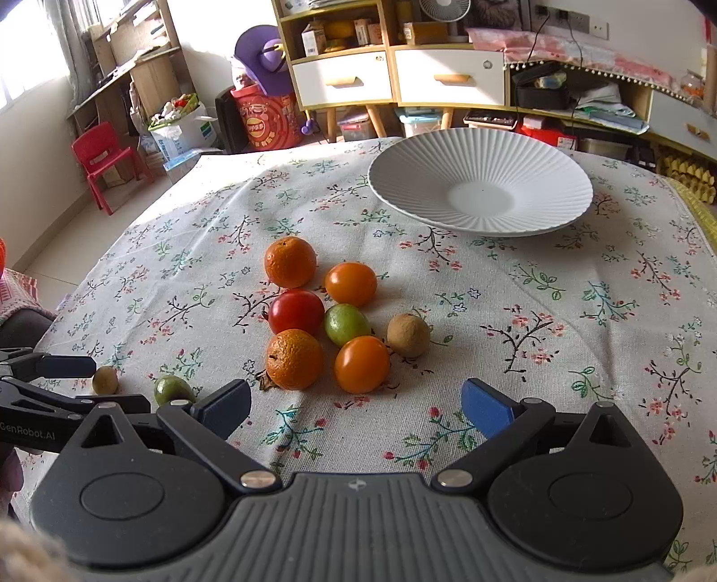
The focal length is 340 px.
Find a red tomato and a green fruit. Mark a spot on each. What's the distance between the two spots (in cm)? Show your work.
Red tomato: pixel (297, 308), depth: about 21.5 cm
Green fruit: pixel (344, 322), depth: about 20.6 cm
Offset across the image: about 3.2 cm
Depth offset = 21.5 - 20.6 = 0.9 cm
Distance = sqrt(offset across the image^2 + depth offset^2) = sqrt(3.2^2 + 0.9^2) = 3.3 cm
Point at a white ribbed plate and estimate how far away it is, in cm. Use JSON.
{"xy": [491, 182], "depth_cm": 31.2}
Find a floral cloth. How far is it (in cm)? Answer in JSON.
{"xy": [598, 308], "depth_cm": 18.9}
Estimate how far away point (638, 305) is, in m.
0.18
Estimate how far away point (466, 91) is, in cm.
90.2
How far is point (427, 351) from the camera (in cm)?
20.2
